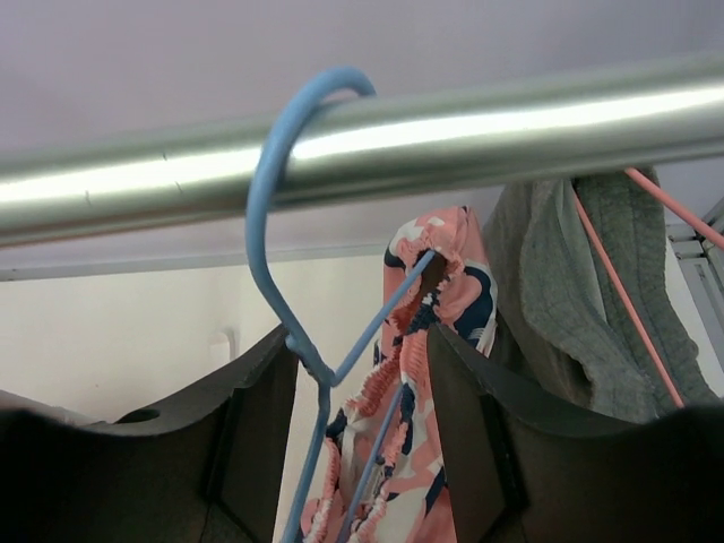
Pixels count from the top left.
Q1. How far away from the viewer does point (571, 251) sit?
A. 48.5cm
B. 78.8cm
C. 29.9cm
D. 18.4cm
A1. C.

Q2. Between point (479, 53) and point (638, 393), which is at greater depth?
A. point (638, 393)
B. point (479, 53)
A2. B.

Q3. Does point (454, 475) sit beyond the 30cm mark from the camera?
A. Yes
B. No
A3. B.

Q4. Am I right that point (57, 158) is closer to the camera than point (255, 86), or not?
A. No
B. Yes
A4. B.

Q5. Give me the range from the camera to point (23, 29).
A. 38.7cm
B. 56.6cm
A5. A.

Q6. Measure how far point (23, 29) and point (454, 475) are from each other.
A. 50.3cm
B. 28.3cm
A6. A.

